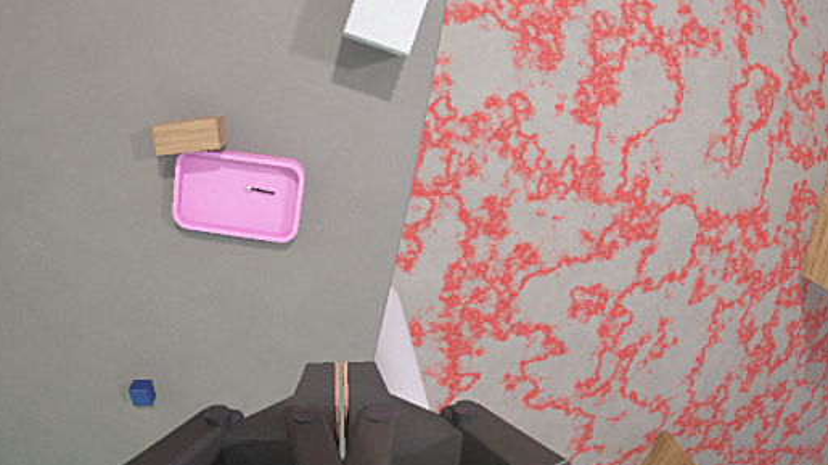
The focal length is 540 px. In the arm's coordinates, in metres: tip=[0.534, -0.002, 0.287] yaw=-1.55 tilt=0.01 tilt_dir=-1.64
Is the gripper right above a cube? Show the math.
Cube: at (386, 13)
Where the gripper would land: (334, 153)
Offset right in the picture ~ 0.037 m
Offset up in the picture ~ 0.104 m
Picture right, in the arm's axes = (cos(yaw), sin(yaw)) = (cos(-1.55), sin(-1.55)) = (0.021, -1.000)
Picture up, in the arm's axes = (-sin(yaw), cos(yaw)) = (1.000, 0.021)
Move = offset right * picture right + offset up * picture up = 0.037 * (0.021, -1.000) + 0.104 * (1.000, 0.021) = (0.105, -0.035) m
Target = tip + move = (0.534, -0.002) + (0.105, -0.035) = (0.639, -0.037) m
Distance to move = sqrt(0.105**2 + (-0.035)**2) = 0.111 m
Lined up (within 0.02 m)? 0.111 >= 0.02, so no
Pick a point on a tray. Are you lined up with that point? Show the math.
Tray: at (227, 198)
Where the gripper would land: (334, 153)
Offset right in the picture ~ -0.087 m
Offset up in the picture ~ -0.034 m
Picture right, in the arm's axes = (cos(yaw), sin(yaw)) = (cos(-1.55), sin(-1.55)) = (0.021, -1.000)
Picture up, in the arm's axes = (-sin(yaw), cos(yaw)) = (1.000, 0.021)
Move = offset right * picture right + offset up * picture up = -0.087 * (0.021, -1.000) + (-0.034) * (1.000, 0.021) = (-0.036, 0.086) m
Target = tip + move = (0.534, -0.002) + (-0.036, 0.086) = (0.498, 0.084) m
Distance to move = sqrt((-0.036)**2 + 0.086**2) = 0.093 m
Lined up (within 0.02 m)? 0.093 >= 0.02, so no
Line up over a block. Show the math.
Block: at (190, 135)
Where the gripper would land: (334, 153)
Offset right in the picture ~ -0.107 m
Offset up in the picture ~ 0.021 m
Picture right, in the arm's axes = (cos(yaw), sin(yaw)) = (cos(-1.55), sin(-1.55)) = (0.021, -1.000)
Picture up, in the arm's axes = (-sin(yaw), cos(yaw)) = (1.000, 0.021)
Move = offset right * picture right + offset up * picture up = -0.107 * (0.021, -1.000) + 0.021 * (1.000, 0.021) = (0.019, 0.107) m
Target = tip + move = (0.534, -0.002) + (0.019, 0.107) = (0.553, 0.105) m
Distance to move = sqrt(0.019**2 + 0.107**2) = 0.109 m
Already lined up (within 0.02 m)? 0.109 >= 0.02, so no
